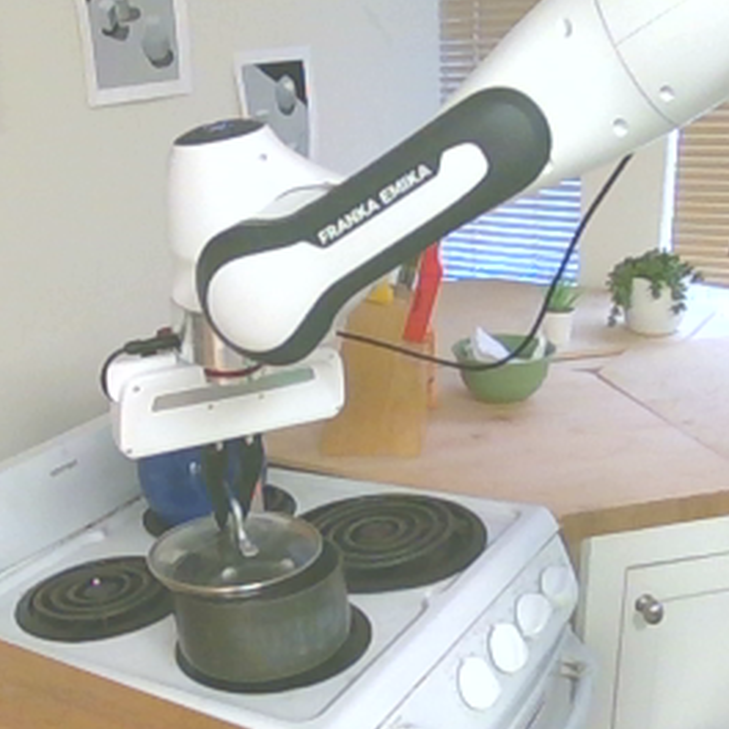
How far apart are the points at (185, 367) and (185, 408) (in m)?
0.036
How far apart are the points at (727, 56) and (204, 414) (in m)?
0.464
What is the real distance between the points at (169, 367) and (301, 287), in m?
0.204
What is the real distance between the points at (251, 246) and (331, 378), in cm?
24.0
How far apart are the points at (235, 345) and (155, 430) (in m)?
0.182
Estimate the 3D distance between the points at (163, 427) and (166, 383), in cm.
4.0
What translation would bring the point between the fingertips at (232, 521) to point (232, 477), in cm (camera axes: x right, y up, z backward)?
0.1, 3.9, 2.5
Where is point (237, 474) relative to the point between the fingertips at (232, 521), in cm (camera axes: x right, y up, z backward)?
0.6, 4.1, 3.8
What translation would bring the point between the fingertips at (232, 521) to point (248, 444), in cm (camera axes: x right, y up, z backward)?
1.6, 6.7, 5.1
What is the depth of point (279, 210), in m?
0.737
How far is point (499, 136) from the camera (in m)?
0.615
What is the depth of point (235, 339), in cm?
72.3
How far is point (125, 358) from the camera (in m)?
0.862
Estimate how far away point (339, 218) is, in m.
0.665
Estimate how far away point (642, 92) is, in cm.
60.6
